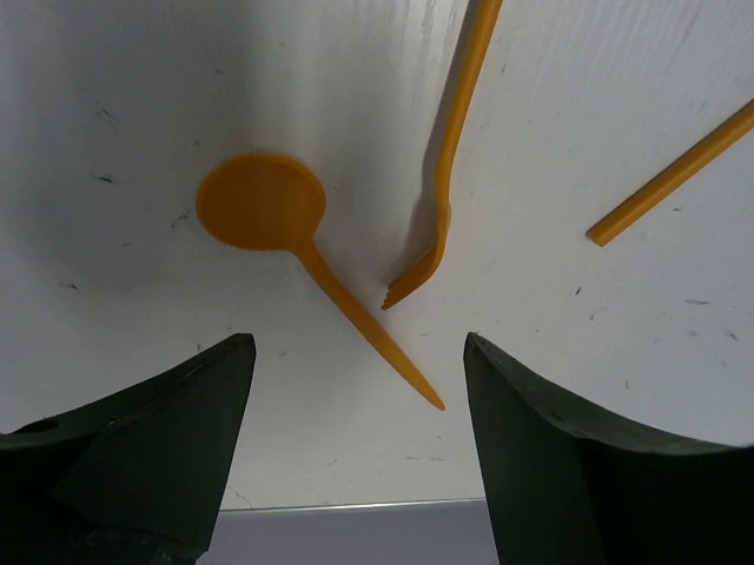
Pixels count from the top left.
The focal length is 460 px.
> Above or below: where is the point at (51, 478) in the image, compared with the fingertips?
In the image, the point at (51, 478) is below the fingertips.
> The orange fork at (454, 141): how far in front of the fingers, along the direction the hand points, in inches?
2.2 in in the pointing direction.
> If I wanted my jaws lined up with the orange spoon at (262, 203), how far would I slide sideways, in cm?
Maybe 3.3 cm left.
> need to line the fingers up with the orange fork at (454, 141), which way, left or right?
That's right.
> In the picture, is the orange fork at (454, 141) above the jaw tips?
Yes.
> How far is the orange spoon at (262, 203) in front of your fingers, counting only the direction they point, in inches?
Close to 1.6 in.
